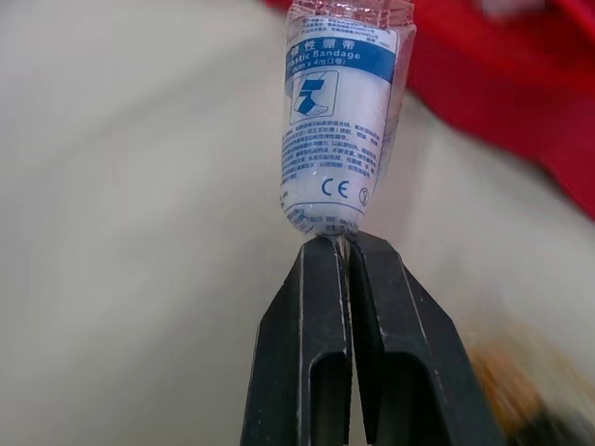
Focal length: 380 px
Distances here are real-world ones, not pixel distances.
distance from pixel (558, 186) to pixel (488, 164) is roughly 2.4cm
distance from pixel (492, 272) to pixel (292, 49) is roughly 9.0cm
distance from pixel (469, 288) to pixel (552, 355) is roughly 2.7cm
